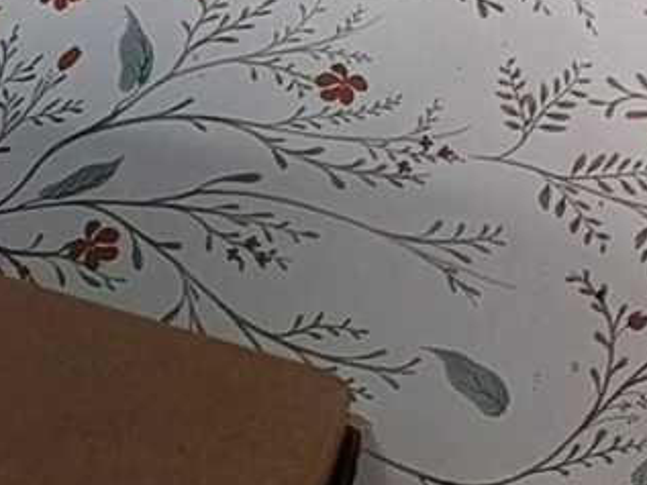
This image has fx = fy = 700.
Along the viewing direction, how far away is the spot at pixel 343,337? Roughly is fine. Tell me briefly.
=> Roughly 190 mm.
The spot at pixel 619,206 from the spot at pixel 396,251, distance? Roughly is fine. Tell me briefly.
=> Straight line: 68 mm.
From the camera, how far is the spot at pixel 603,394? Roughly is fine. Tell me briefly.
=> It's roughly 182 mm from the lens.
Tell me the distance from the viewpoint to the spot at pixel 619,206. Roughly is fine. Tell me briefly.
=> Estimated at 193 mm.
